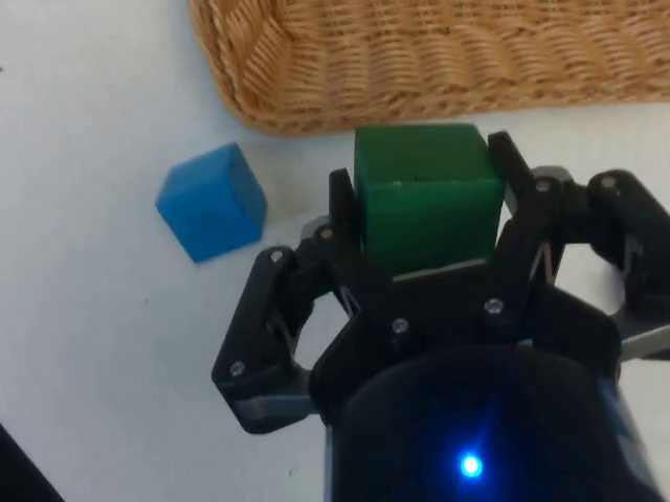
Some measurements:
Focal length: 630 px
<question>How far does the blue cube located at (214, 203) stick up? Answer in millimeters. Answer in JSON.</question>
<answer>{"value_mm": 51}</answer>
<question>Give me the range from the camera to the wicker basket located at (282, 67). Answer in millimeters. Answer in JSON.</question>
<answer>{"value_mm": 362}</answer>
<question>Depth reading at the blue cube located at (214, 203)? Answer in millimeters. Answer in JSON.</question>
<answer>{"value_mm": 383}</answer>
